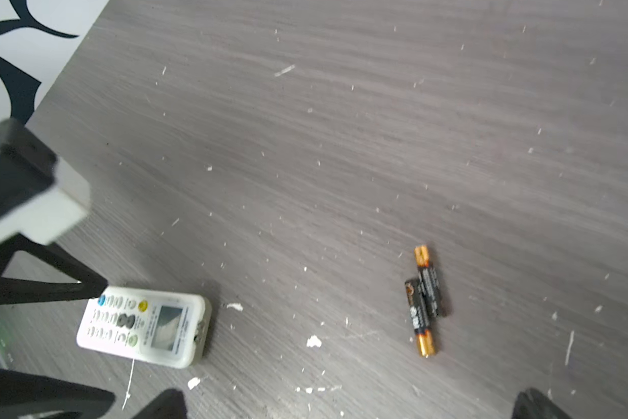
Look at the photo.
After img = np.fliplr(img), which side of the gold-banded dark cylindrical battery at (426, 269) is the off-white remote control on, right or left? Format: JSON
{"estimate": "right"}
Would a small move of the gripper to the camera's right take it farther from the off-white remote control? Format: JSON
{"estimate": "yes"}
